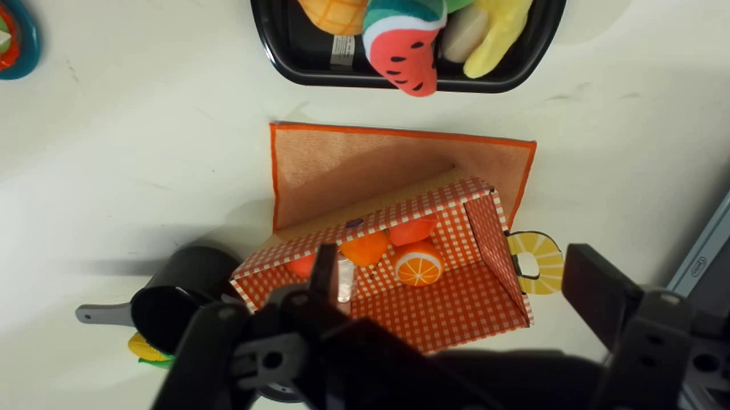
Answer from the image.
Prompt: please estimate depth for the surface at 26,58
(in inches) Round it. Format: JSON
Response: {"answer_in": 15}

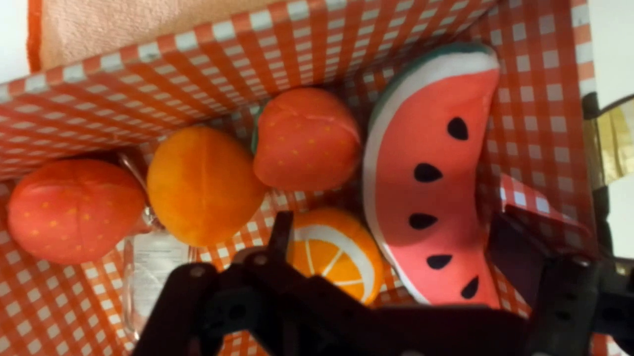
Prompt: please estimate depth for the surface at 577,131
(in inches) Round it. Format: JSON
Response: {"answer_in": 4}

